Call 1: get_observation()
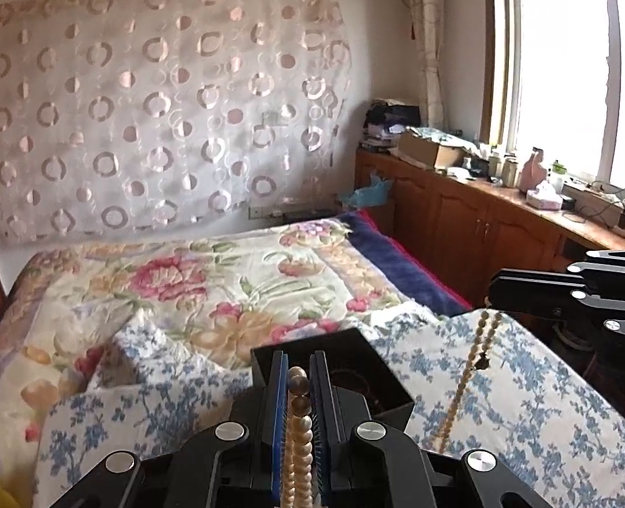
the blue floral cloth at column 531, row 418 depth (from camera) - 0.34 metres
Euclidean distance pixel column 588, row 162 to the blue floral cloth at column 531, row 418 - 1.70 metres
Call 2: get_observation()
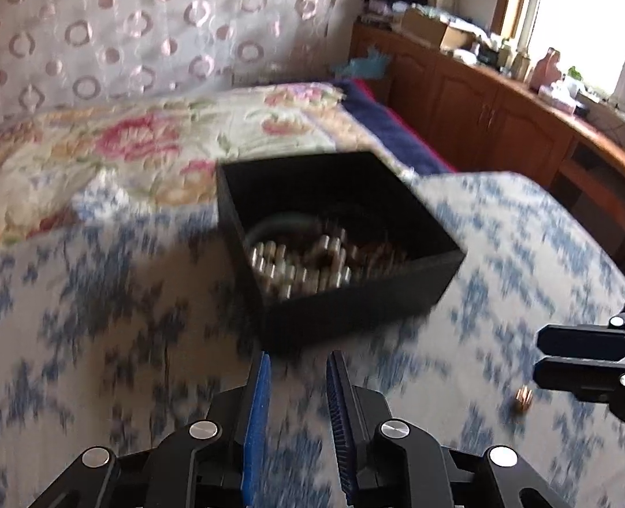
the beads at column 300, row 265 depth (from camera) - 0.22 metres
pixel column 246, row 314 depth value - 0.22 metres
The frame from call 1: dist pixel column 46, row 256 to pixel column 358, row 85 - 2.06 metres
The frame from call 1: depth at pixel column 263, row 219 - 2.30 metres
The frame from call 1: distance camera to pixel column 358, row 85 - 2.18 metres
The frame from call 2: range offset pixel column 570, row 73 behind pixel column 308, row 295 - 0.96 metres
